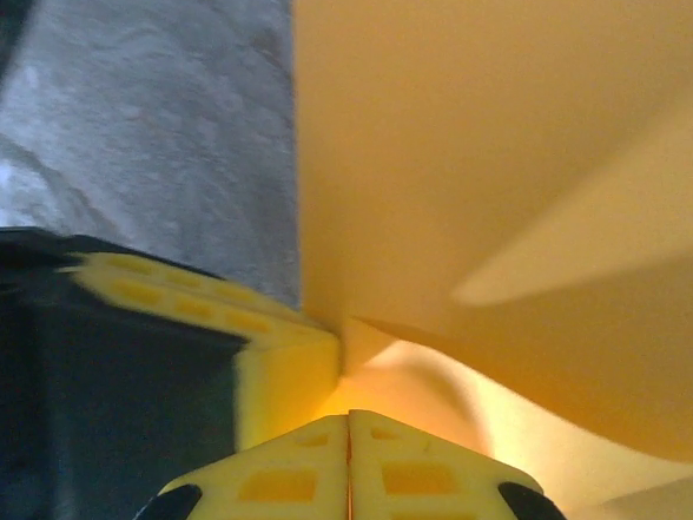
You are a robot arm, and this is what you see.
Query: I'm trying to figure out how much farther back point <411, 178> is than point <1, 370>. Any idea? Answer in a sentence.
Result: Point <411, 178> is farther from the camera than point <1, 370> by 2.3 cm.
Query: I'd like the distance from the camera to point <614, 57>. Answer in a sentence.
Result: The distance between the lens and point <614, 57> is 7.1 cm.
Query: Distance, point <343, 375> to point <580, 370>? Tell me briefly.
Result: Straight-line distance, point <343, 375> to point <580, 370>: 5.9 cm.
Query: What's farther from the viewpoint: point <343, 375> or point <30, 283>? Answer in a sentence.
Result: When point <343, 375> and point <30, 283> are compared by camera distance, the farther is point <343, 375>.
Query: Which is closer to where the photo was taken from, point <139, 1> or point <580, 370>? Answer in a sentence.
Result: In the depth comparison of point <139, 1> and point <580, 370>, the closer one is point <580, 370>.
